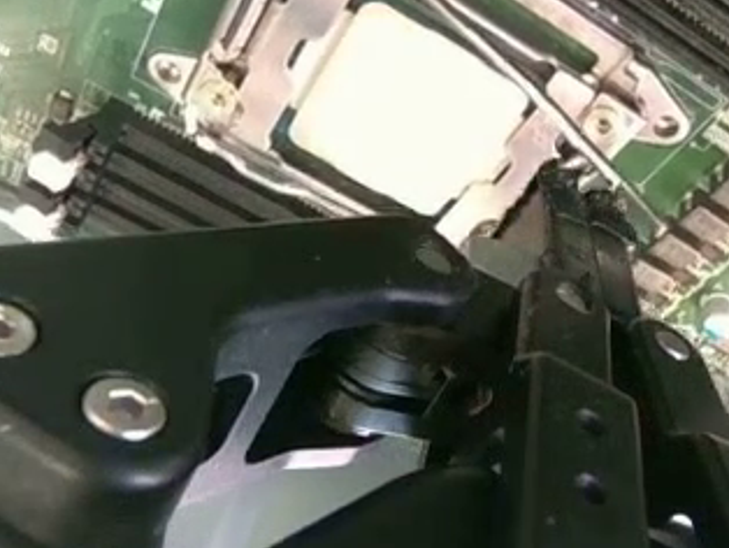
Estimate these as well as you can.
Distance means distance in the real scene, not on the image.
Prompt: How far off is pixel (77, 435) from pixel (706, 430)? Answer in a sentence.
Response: Pixel (77, 435) lies at a distance from pixel (706, 430) of about 0.069 m.

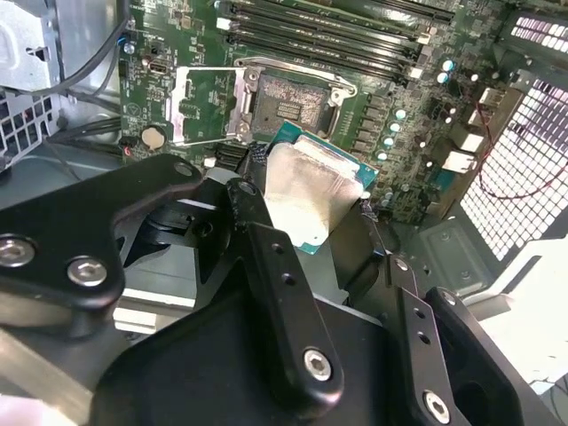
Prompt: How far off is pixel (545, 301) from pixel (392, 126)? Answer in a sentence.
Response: Pixel (545, 301) lies at a distance from pixel (392, 126) of about 0.170 m.

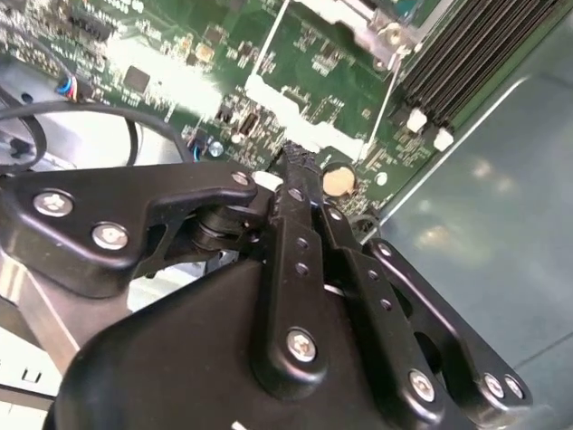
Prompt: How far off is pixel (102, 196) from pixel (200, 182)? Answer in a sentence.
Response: Pixel (102, 196) lies at a distance from pixel (200, 182) of about 0.029 m.

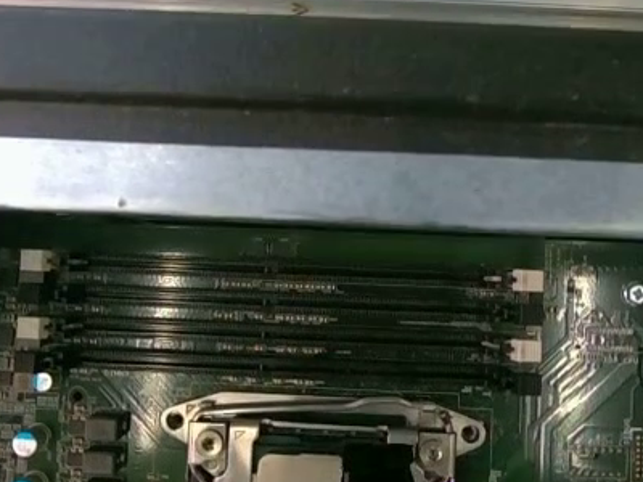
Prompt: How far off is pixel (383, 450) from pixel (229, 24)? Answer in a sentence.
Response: Pixel (383, 450) lies at a distance from pixel (229, 24) of about 0.115 m.

